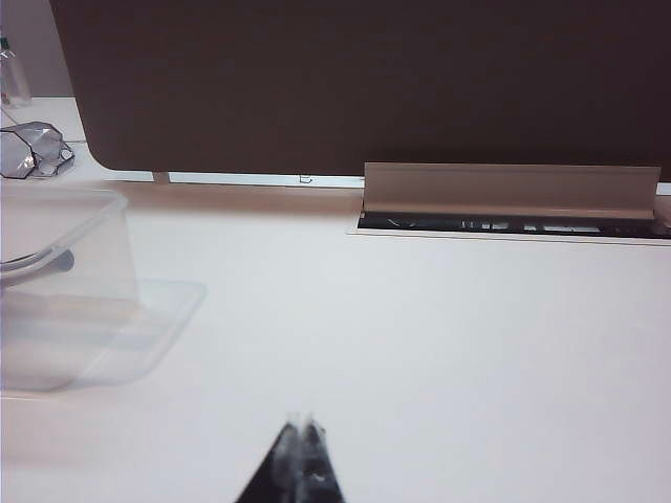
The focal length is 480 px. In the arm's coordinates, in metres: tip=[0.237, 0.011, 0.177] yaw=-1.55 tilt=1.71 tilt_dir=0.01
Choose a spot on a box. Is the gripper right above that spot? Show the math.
Box: at (63, 293)
Where the gripper would land: below the picture
Error right in the picture ≈ -0.204 m
Error up in the picture ≈ 0.232 m
Picture right, in the arm's axes = (cos(yaw), sin(yaw)) = (cos(-1.55), sin(-1.55)) = (0.021, -1.000)
Picture up, in the arm's axes = (-sin(yaw), cos(yaw)) = (1.000, 0.021)
Move = error right * picture right + error up * picture up = -0.204 * (0.021, -1.000) + 0.232 * (1.000, 0.021) = (0.228, 0.209) m
Goal = tip + move = (0.237, 0.011) + (0.228, 0.209) = (0.465, 0.220) m
Distance to move = sqrt(0.228^2 + 0.209^2) = 0.309 m
Lined up (within 0.02 m)? 0.309 >= 0.02, so no
